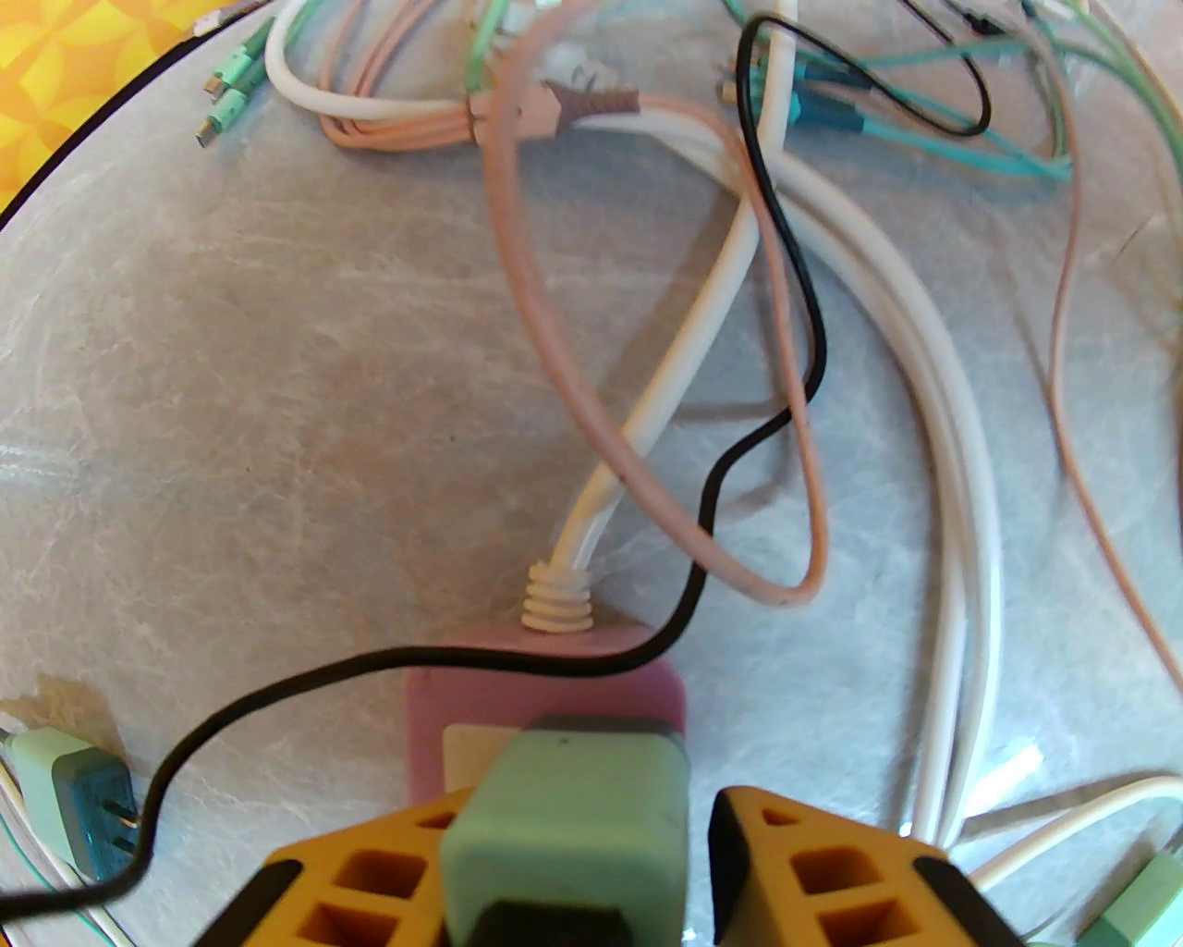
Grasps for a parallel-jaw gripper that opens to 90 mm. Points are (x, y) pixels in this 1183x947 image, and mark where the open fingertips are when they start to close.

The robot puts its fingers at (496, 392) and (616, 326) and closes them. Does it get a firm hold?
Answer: Yes

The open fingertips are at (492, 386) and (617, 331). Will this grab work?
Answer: Yes

